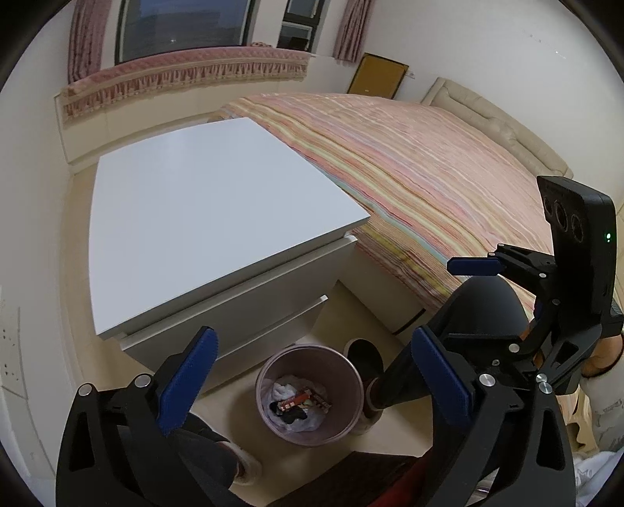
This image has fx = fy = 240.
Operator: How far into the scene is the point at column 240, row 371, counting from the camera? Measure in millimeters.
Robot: 513
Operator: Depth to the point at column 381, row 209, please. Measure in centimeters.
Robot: 51.5
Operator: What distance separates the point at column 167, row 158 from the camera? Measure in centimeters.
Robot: 31.1
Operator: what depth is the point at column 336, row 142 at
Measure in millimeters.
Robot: 645
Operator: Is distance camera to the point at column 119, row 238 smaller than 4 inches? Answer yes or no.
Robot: No
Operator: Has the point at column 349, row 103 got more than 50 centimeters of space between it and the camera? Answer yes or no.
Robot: Yes
